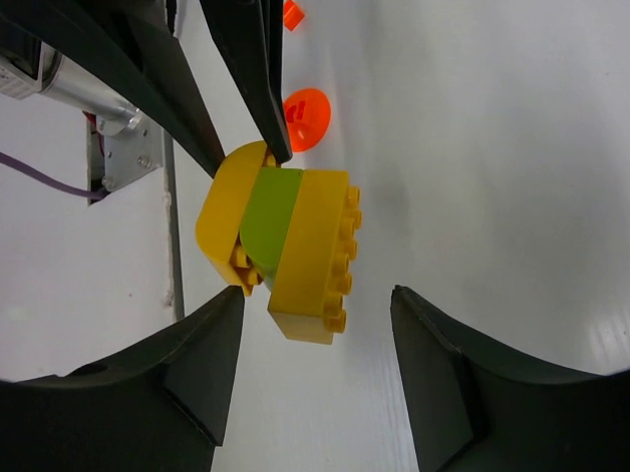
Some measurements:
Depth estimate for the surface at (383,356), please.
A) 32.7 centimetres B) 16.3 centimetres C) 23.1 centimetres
C
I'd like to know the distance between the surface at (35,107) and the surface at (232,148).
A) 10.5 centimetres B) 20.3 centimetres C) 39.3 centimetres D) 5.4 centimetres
C
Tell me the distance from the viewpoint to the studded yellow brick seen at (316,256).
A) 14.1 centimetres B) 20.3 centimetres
A
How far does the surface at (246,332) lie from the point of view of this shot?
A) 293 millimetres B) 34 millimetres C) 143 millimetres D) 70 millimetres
A
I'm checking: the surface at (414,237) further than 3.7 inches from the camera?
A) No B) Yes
B
